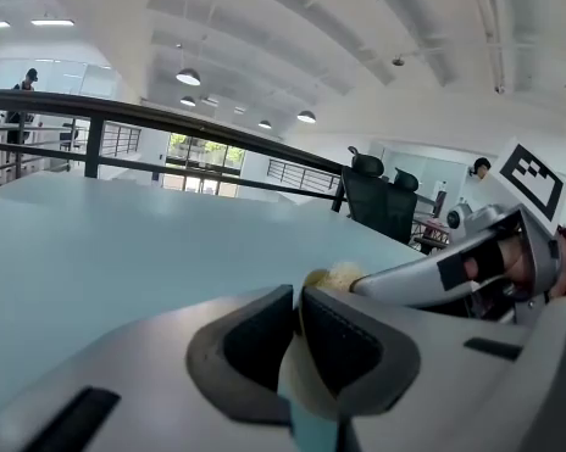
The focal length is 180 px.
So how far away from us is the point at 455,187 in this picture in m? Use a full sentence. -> Along the camera's viewing axis, the point at 455,187 is 3.64 m out.
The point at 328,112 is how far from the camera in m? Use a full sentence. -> The point at 328,112 sits 5.08 m from the camera.
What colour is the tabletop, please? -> Pale blue-green
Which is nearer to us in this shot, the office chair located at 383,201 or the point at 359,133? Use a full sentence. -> From the camera's viewpoint, the closer of the office chair located at 383,201 and the point at 359,133 is the office chair located at 383,201.
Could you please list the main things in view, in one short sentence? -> In view are a gripper's jaws, a table, a railing, office chairs, hanging lamps, people and a black-and-white marker.
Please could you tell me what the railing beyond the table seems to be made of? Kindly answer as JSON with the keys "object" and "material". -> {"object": "railing", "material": "metal"}
